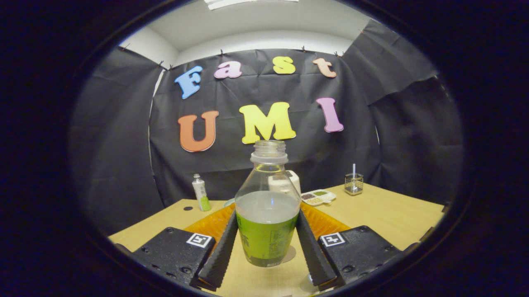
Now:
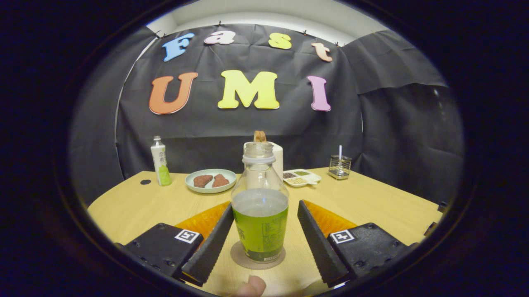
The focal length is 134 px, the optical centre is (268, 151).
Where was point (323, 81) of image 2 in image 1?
[332, 100]
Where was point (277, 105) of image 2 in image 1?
[293, 134]
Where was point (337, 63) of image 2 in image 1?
[341, 76]
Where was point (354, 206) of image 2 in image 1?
[359, 219]
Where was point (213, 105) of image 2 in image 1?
[238, 141]
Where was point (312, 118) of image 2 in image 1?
[327, 139]
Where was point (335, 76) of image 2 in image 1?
[342, 91]
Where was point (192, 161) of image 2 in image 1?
[227, 190]
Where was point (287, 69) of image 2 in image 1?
[297, 95]
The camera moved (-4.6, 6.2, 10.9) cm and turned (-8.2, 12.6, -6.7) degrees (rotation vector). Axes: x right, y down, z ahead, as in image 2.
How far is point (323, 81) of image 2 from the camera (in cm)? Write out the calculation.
Same point in image 1: (332, 100)
Lens distortion: too large to triangulate
Depth by eye ≈ 75.9 cm
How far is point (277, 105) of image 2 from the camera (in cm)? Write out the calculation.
Same point in image 1: (293, 134)
Lens distortion: too large to triangulate
Depth by eye ≈ 69.5 cm
